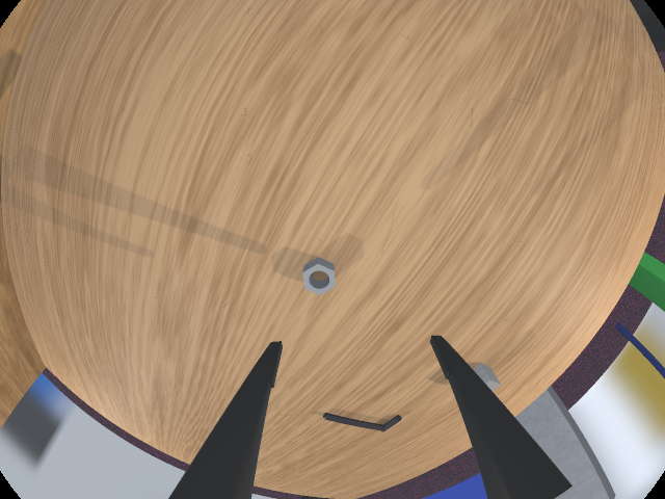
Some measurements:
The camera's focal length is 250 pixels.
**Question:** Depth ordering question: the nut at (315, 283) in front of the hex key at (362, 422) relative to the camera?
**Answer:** Yep.

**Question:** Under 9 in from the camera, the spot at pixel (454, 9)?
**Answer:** Yep.

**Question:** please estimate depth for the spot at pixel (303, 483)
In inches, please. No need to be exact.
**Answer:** 14 in.

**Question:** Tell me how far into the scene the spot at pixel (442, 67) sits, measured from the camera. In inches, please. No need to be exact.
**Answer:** 4 in.

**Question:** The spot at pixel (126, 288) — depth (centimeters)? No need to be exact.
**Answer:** 17 cm.

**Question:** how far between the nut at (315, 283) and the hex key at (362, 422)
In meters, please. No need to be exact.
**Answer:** 0.19 m.

